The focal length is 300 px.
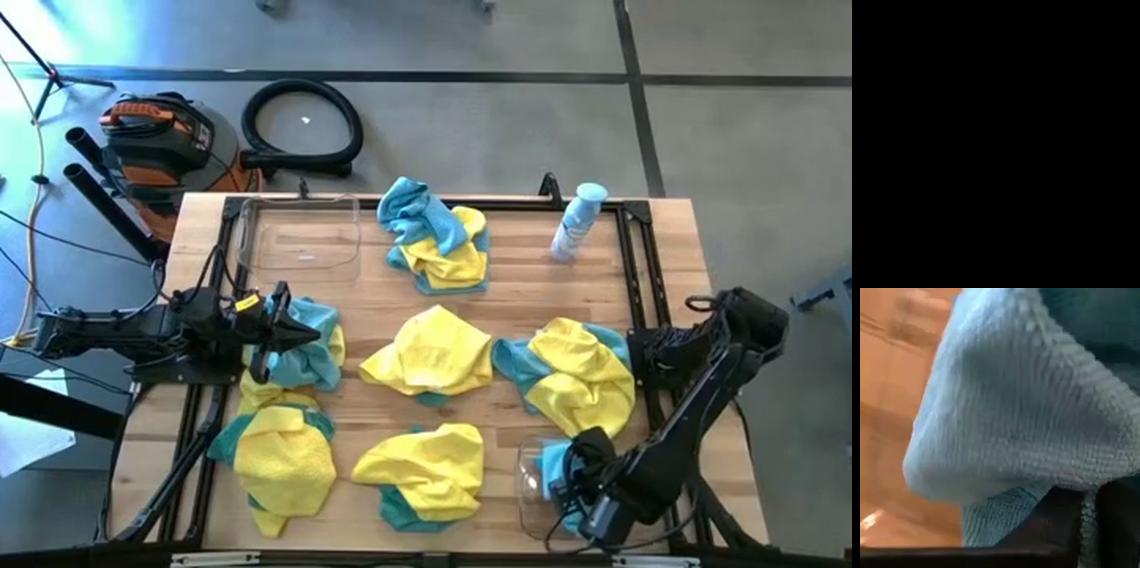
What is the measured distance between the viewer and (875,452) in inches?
7.40

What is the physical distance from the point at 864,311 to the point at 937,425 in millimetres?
103

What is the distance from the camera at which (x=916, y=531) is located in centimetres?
19.5

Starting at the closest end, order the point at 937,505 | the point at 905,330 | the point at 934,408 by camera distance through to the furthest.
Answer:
the point at 934,408, the point at 905,330, the point at 937,505

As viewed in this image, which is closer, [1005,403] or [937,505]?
[1005,403]

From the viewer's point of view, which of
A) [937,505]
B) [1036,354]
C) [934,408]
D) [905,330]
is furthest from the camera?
[937,505]

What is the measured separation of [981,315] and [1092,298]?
0.103ft

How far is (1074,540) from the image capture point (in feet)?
0.213

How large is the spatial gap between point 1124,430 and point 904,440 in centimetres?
13.2

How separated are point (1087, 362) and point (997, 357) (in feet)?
0.075

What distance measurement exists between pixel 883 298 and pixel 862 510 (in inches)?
4.88

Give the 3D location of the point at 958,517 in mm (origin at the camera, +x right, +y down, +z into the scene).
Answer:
(-24, 53, 185)

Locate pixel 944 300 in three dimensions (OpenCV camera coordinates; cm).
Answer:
(-2.6, -6.1, 15.3)

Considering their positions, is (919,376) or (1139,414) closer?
(1139,414)

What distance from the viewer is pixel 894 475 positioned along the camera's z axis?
18.8 centimetres

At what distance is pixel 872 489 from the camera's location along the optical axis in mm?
196

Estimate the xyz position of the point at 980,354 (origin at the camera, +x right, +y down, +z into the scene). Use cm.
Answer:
(-0.4, -1.9, 7.9)

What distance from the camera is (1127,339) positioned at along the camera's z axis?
90 mm

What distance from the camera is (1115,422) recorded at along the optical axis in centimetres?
7.8

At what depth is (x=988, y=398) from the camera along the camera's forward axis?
86 mm

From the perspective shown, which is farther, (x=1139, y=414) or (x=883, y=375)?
(x=883, y=375)

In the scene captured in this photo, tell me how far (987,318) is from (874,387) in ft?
0.390

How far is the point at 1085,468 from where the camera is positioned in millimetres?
84
